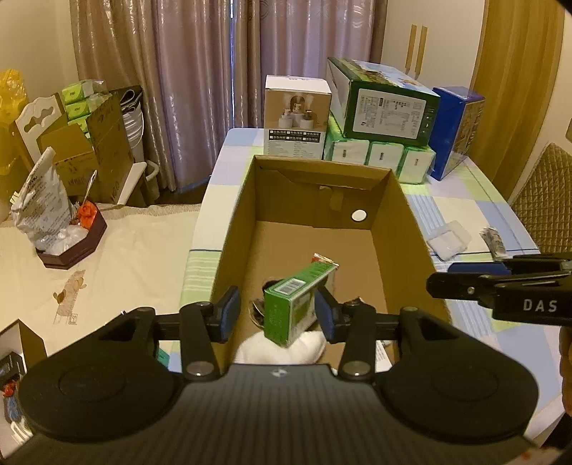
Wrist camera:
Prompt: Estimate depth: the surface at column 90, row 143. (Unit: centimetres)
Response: 77.2 cm

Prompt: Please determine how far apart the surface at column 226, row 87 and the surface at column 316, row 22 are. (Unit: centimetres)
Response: 63.1 cm

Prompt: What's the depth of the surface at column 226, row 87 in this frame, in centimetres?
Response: 136.5 cm

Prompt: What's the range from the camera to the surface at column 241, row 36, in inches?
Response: 44.6 in

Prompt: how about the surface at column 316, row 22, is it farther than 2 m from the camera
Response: No

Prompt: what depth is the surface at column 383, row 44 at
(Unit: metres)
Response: 1.139 m

